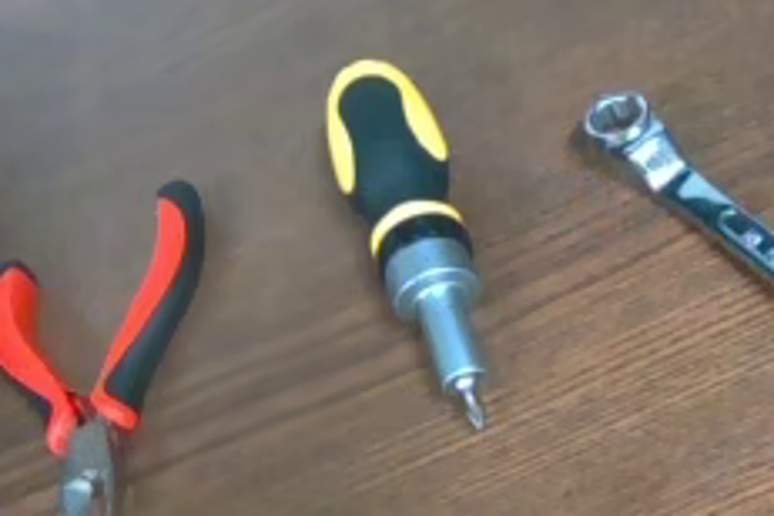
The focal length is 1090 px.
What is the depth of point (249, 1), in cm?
41.0
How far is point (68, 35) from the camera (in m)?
0.437
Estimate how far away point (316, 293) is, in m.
0.302
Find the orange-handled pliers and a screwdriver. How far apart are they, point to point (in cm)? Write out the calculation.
Orange-handled pliers: pixel (88, 417), depth: about 29.1 cm
Screwdriver: pixel (387, 145), depth: about 29.0 cm
Gap across the image: about 10.9 cm
Depth gap = 29.1 - 29.0 = 0.1 cm
Straight-line distance = sqrt(gap across the image^2 + depth gap^2) = sqrt(10.9^2 + 0.1^2) = 10.9 cm
